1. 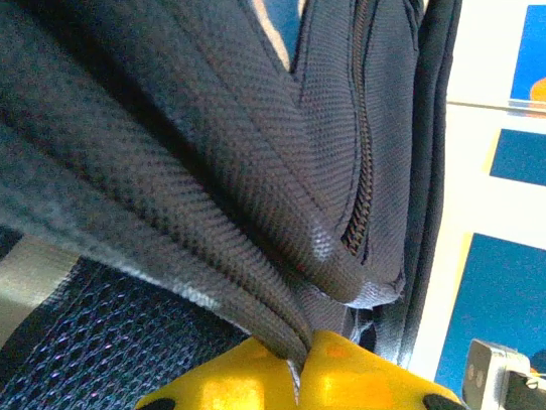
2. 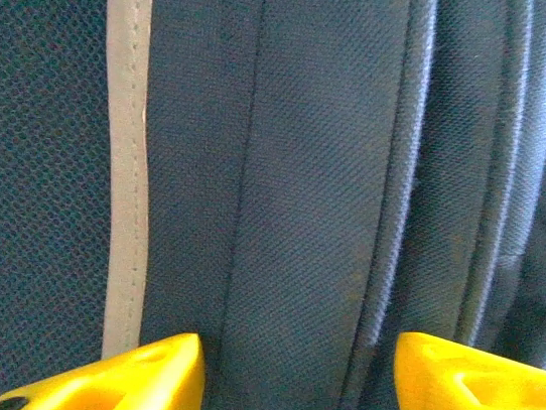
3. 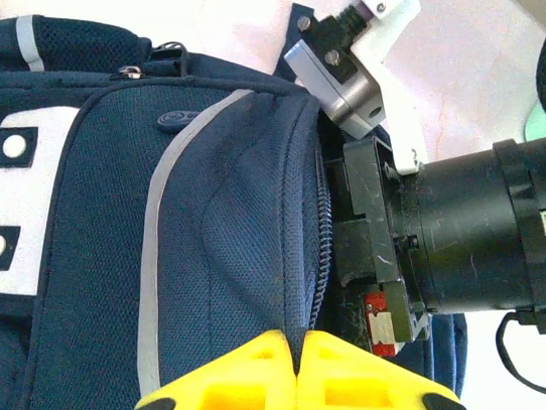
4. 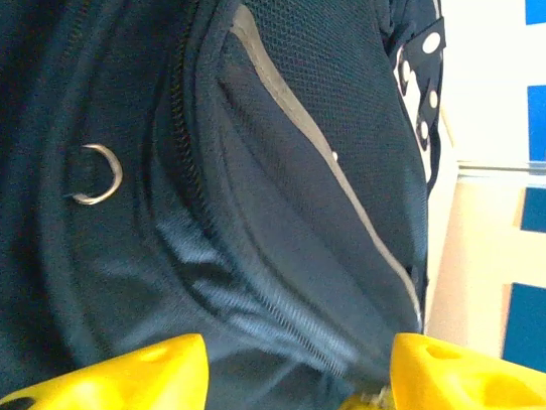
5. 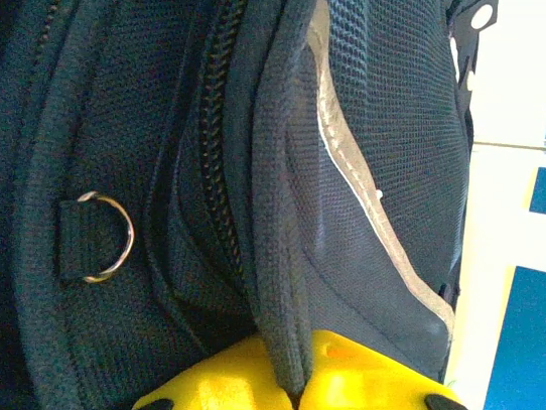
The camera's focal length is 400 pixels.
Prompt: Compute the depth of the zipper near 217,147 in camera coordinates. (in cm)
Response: 6.9 cm

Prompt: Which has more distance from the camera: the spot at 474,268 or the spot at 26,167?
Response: the spot at 474,268

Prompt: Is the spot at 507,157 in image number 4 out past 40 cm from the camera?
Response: yep

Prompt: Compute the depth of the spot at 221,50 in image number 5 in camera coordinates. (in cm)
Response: 6.6 cm

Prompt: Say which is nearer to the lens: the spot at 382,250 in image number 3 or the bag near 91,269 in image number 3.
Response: the spot at 382,250 in image number 3

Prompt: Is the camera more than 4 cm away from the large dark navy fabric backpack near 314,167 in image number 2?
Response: yep

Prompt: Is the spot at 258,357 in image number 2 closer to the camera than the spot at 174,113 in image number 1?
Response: nope

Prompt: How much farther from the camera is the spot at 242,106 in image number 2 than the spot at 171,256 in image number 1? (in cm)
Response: 2.5 cm

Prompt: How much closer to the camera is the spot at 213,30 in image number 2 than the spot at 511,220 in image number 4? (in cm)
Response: 70.5 cm

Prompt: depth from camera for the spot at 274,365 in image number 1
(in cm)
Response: 7.4 cm

